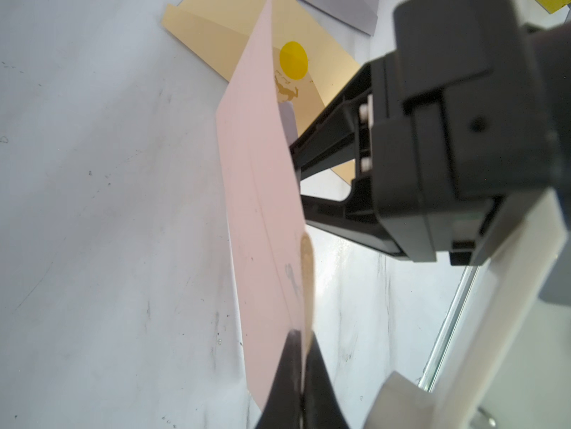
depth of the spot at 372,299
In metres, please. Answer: ~0.252 metres
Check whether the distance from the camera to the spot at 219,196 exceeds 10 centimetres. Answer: Yep
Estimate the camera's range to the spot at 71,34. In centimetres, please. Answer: ~19.1 centimetres
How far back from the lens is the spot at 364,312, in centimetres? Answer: ~24.9 centimetres
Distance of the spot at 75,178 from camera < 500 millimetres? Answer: Yep
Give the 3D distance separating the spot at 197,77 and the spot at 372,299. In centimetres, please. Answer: ~26.2 centimetres
